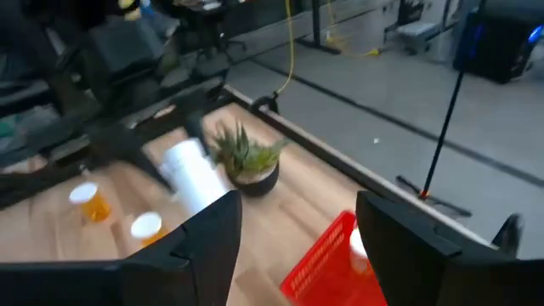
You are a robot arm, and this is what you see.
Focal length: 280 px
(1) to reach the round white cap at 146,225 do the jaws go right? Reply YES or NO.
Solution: NO
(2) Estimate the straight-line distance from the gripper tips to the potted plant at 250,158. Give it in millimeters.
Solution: about 391 mm
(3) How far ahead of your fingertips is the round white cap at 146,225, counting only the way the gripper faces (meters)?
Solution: about 0.259 m
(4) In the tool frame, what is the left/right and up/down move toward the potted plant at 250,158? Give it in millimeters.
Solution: left: 60 mm, down: 128 mm
